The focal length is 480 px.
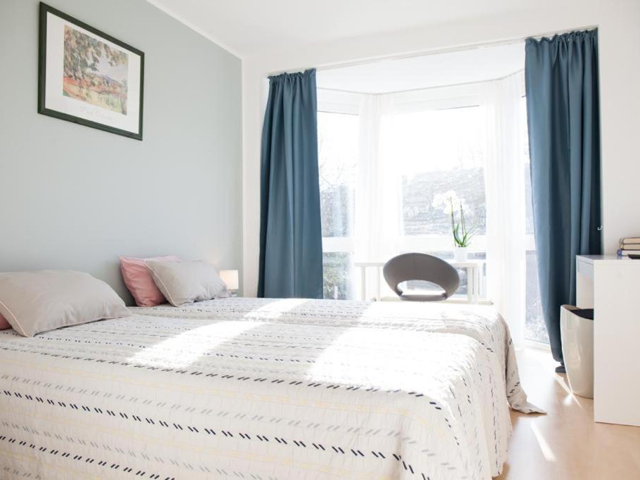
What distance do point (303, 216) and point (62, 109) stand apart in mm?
2103

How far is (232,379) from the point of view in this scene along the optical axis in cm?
132

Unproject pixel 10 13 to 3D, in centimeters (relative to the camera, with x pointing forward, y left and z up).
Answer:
(231, 151, 110)

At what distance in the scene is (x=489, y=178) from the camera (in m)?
4.29

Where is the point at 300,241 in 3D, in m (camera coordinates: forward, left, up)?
(4.18, 0.17, -0.01)

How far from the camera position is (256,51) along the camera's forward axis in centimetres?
422

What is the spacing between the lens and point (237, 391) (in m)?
1.28

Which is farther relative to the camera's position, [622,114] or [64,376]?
[622,114]

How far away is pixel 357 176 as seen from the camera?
4.71 m

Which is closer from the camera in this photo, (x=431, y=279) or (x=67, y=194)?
(x=67, y=194)

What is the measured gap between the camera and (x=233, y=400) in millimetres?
1266

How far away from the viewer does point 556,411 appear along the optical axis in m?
2.58

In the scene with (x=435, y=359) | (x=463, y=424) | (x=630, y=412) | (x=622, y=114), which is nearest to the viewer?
(x=463, y=424)

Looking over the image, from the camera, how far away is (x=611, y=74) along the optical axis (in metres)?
3.19

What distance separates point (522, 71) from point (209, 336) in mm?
3647

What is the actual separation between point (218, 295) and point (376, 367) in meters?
1.91

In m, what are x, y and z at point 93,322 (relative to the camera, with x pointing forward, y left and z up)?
(2.19, 1.05, -0.38)

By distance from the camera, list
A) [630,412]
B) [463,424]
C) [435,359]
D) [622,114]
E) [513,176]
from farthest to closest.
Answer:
[513,176] → [622,114] → [630,412] → [435,359] → [463,424]

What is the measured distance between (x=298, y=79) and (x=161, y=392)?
3.40 meters

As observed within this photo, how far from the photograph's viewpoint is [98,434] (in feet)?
4.60

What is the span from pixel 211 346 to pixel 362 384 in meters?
0.67

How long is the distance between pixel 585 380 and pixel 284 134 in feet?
9.62

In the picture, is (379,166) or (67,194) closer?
(67,194)
